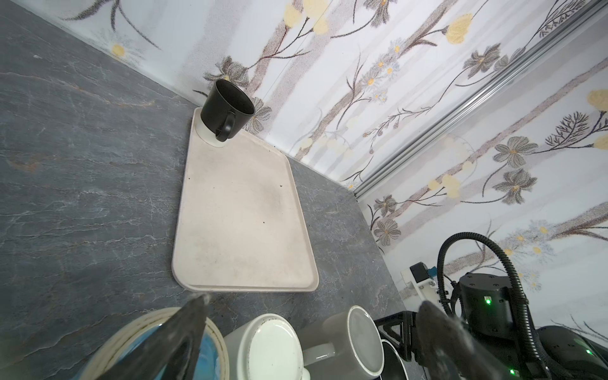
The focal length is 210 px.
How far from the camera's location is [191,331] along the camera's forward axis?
0.084 metres

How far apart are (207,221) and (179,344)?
281mm

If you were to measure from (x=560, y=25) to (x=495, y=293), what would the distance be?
35.31 inches

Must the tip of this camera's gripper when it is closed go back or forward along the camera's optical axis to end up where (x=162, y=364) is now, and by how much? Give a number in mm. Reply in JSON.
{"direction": "back", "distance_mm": 25}

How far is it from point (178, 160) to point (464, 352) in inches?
16.43

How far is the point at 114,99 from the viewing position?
342mm

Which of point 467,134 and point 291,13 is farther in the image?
point 467,134

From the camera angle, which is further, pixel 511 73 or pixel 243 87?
pixel 511 73

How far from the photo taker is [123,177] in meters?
0.285

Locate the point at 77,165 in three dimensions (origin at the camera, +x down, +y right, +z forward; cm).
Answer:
(-2.5, -28.2, 25.5)

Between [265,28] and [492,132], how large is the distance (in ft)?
2.558

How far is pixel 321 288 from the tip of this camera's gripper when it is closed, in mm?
377

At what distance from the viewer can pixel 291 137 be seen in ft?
2.276

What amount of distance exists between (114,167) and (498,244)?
0.916 m

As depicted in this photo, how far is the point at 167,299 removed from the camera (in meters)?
0.244

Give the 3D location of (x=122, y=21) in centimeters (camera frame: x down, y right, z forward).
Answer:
(-29.1, -35.2, 39.5)

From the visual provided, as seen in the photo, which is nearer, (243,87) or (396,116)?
(243,87)

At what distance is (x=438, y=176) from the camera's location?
802 mm

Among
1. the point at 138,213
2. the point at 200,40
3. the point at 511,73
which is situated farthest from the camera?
the point at 511,73

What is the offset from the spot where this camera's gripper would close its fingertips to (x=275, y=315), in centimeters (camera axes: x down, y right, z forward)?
(8.6, -4.0, 15.0)

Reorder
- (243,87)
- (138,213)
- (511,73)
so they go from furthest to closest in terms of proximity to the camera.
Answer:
1. (511,73)
2. (243,87)
3. (138,213)

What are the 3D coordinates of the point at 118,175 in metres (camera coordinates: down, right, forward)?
(-0.015, -0.256, 0.281)

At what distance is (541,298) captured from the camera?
1.809 feet

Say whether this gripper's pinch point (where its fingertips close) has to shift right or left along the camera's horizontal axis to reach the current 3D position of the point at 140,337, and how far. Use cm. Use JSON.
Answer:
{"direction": "left", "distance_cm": 10.2}

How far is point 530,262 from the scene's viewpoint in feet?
1.907

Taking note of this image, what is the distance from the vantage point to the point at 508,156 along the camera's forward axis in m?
0.677

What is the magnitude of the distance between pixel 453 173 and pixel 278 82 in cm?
67.0
